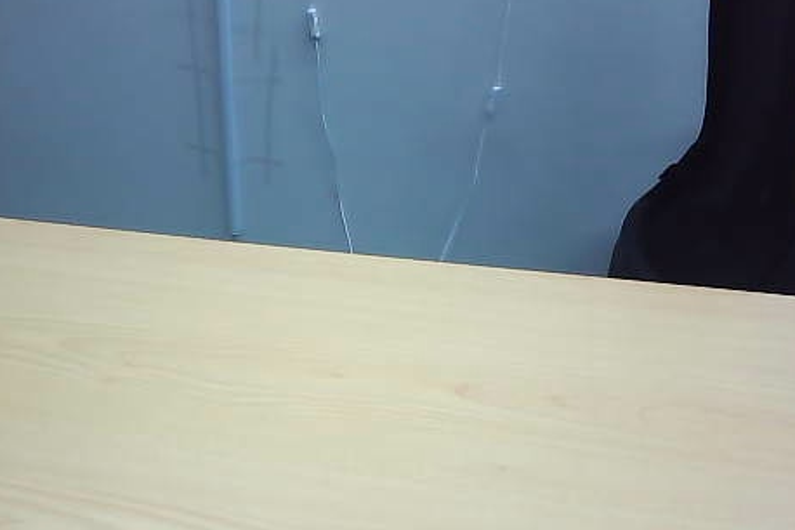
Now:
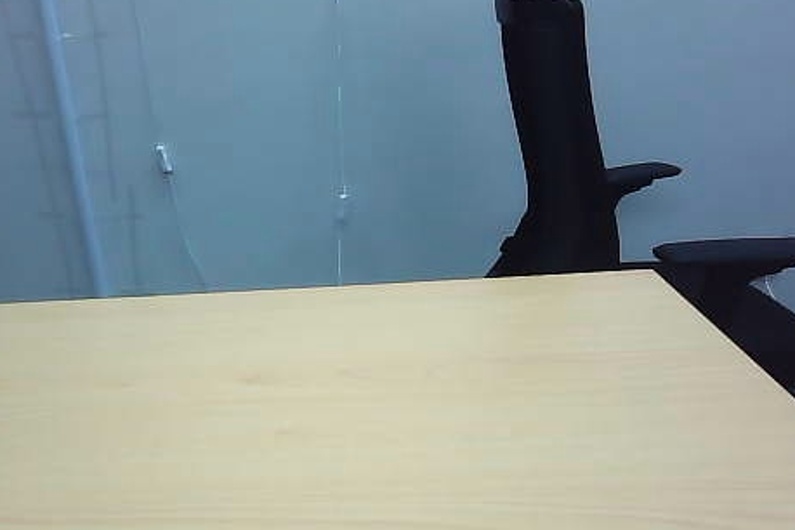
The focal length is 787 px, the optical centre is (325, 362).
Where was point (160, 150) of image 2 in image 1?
[311, 13]
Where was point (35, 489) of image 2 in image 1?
[269, 496]
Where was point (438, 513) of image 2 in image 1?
out of view
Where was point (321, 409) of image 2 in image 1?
[529, 443]
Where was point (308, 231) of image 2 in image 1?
[450, 121]
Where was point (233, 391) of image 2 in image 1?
[439, 402]
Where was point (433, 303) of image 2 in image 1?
[632, 312]
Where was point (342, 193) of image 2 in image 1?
[496, 85]
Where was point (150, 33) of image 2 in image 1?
out of view
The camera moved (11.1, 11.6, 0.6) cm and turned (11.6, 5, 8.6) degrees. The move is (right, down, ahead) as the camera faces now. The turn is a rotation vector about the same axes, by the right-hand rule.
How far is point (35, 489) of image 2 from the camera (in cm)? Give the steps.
Same point in image 1: (269, 496)
Lens distortion: small
Without the rotation = (269, 496) rotated by (-11.6, -5, -8.6) degrees = (229, 683)
Disparity in x = 229 - 35 = 194 px
Pixels from centre = 229 - 325 = -96 px
Depth = (focal length · move right - pixels from centre · move ahead) / disparity = (787 · 11.1 - (-96) · 0.6) / 194 = (8735.7 - (-57.6)) / 194 = 8793.3 / 194 = 45.3 cm
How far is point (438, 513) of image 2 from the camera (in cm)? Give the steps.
Same point in image 1: out of view, so can't triangulate
Depth by eye ≈ 41.4 cm
